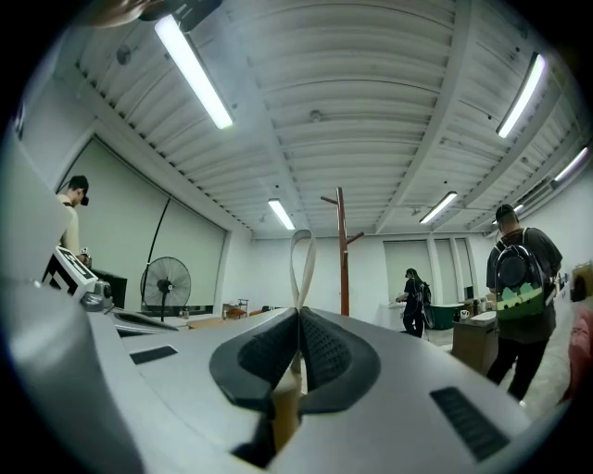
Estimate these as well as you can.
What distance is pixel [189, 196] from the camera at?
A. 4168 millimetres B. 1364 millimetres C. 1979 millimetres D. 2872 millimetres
D

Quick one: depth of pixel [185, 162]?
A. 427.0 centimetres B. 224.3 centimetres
B

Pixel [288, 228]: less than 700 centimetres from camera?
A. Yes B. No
A

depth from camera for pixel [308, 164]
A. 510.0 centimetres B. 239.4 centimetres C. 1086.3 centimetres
B

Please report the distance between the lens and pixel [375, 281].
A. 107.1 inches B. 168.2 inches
B

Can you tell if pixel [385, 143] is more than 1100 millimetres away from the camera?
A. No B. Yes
B

